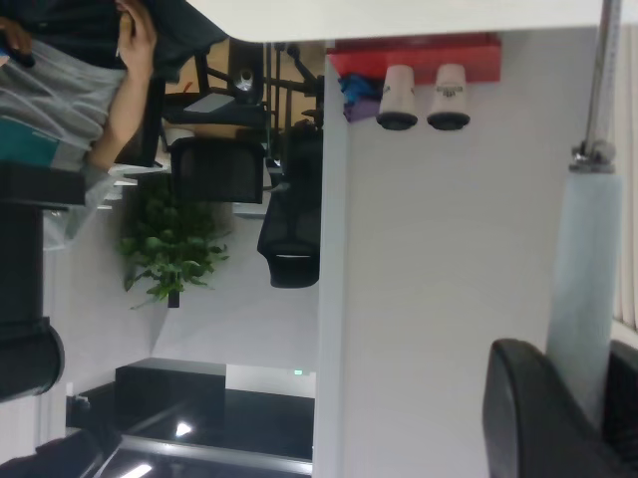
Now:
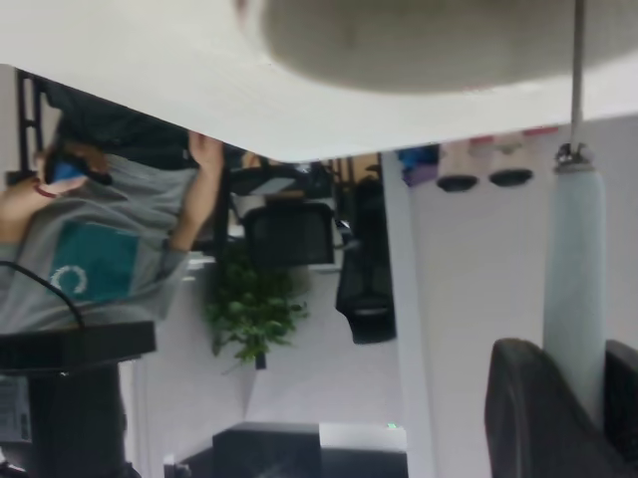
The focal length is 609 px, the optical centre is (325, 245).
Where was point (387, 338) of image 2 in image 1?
[307, 284]
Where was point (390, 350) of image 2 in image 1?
[309, 298]
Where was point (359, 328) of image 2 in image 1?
[279, 271]
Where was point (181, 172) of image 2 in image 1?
[110, 72]
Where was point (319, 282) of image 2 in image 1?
[242, 226]
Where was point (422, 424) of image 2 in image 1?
[335, 356]
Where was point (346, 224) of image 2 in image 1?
[278, 163]
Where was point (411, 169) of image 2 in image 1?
[353, 104]
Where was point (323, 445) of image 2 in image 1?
[228, 386]
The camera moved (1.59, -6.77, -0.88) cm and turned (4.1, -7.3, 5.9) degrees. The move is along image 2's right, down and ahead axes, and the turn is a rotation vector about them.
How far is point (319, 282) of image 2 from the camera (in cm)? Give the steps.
Same point in image 1: (242, 226)
Lens distortion: small
Without the rotation = (242, 226) rotated by (-4.1, 7.3, -5.9) degrees = (321, 274)
Disparity in y = 274 - 282 = -8 px, too small to triangulate
Depth by eye ~ 516.9 cm
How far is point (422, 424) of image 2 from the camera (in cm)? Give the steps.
Same point in image 1: (335, 356)
Lens distortion: small
Without the rotation = (335, 356) rotated by (-4.1, 7.3, -5.9) degrees = (428, 398)
Disparity in y = 398 - 424 = -26 px
Pixels from centre = 398 - 245 = 153 px
Depth = (focal length * move down - pixels from centre * move ahead) / disparity = (609 * (-6.77) - 153 * (-0.88)) / (-26) = (-4122.93 - (-134.64)) / (-26) = -3988.29 / (-26) = 153.4 cm
